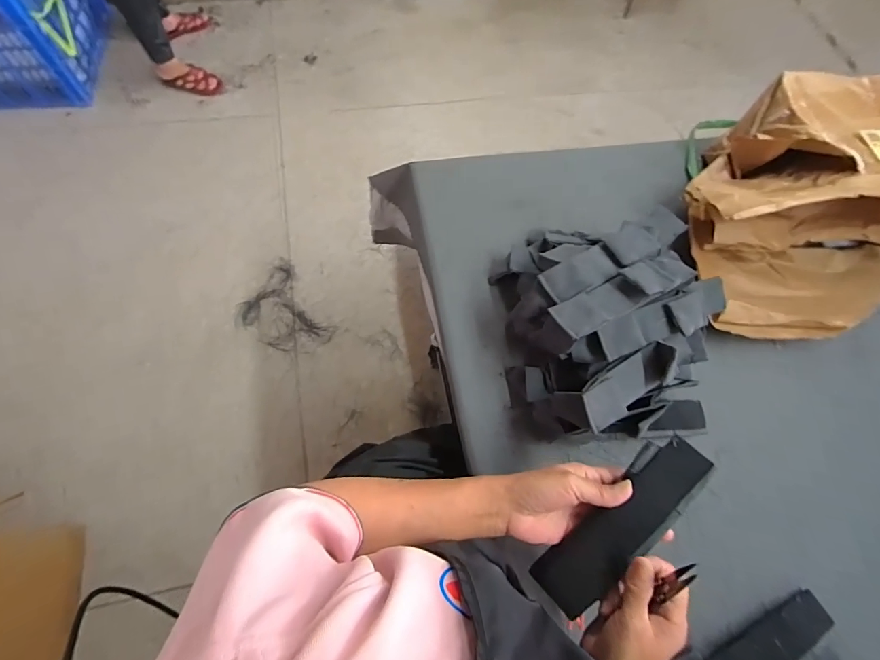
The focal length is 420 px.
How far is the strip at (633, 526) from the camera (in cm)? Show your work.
Edges: (694, 448), (551, 599)
Physical size ≈ 18.4 cm
Apparent size = √((694 − 551)² + (599 − 448)²) = 208 px
Distance from the camera = focal length × physical size ÷ apparent size = 420 × 18.4 ÷ 208 = 37.2 cm
